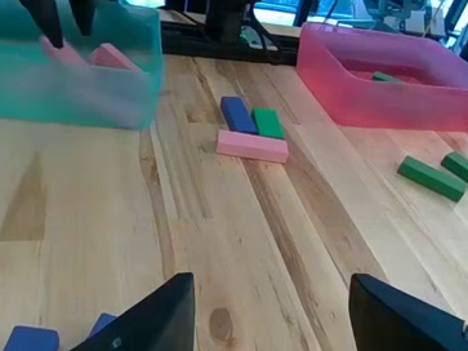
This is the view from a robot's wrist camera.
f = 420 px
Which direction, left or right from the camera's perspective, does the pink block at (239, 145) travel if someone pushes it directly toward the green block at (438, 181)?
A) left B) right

B

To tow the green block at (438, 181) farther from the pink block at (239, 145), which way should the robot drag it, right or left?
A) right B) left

A

